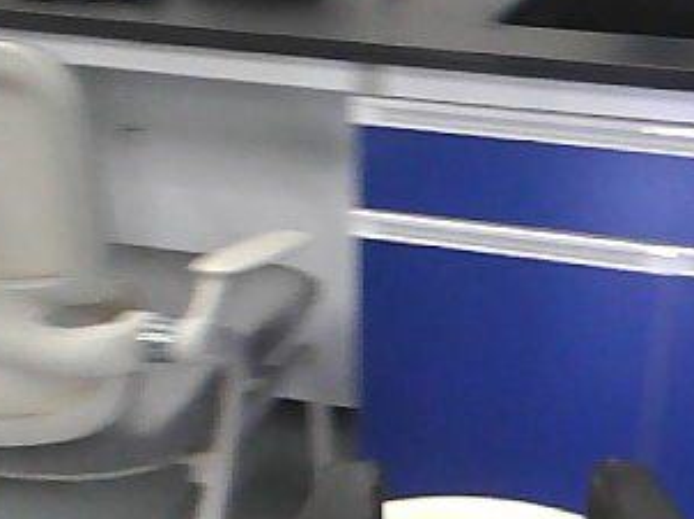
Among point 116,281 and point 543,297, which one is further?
point 543,297

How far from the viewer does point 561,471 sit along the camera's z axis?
1.472 meters

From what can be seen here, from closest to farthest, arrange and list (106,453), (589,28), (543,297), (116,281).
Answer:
1. (116,281)
2. (106,453)
3. (543,297)
4. (589,28)

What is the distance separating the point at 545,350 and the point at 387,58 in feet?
1.361

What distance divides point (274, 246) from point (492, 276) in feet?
0.989

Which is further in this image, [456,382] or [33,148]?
[456,382]

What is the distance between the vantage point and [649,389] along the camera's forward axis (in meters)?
1.370

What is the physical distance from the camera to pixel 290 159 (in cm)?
168.7

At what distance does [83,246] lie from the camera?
1051 millimetres

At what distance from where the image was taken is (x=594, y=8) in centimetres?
164.6

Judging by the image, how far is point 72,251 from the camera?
1051 mm

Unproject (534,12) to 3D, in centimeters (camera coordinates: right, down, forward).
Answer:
(25.7, -34.2, 153.4)

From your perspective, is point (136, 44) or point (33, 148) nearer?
point (33, 148)

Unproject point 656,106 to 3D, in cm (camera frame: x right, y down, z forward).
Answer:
(34.0, -17.0, 121.3)

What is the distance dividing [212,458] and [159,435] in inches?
3.54

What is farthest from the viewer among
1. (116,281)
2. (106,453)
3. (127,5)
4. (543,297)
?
(127,5)

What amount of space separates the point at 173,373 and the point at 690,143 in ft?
2.029

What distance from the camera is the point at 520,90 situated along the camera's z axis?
1.265 meters

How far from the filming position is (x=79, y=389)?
1.151m

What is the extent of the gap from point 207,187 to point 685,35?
757 millimetres

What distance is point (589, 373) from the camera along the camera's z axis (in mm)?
1391

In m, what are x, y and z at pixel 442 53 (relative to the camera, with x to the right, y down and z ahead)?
(0.108, -0.235, 1.277)

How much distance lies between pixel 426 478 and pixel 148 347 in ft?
1.920
